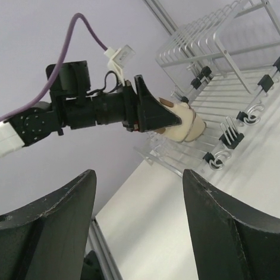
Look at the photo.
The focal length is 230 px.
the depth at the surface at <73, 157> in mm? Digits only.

811

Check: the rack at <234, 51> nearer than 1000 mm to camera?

yes

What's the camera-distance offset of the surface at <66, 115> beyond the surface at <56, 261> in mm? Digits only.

332

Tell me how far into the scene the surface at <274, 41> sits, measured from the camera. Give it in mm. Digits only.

578

